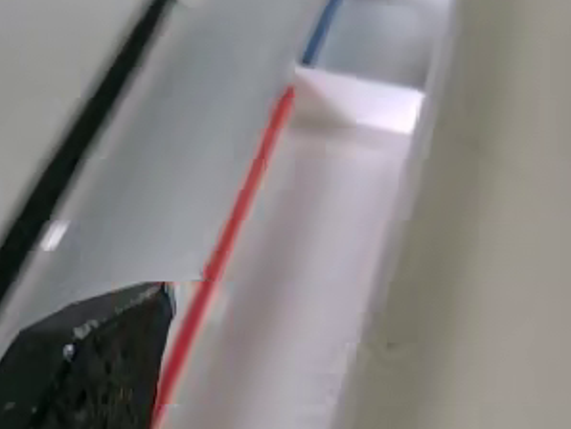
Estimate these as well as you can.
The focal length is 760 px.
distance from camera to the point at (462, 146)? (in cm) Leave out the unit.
21
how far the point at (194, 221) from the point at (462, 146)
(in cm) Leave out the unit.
8
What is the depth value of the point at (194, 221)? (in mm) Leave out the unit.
194
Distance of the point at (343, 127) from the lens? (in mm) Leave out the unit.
213
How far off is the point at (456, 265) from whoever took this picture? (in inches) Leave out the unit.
7
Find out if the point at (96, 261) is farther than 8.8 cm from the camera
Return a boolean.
true
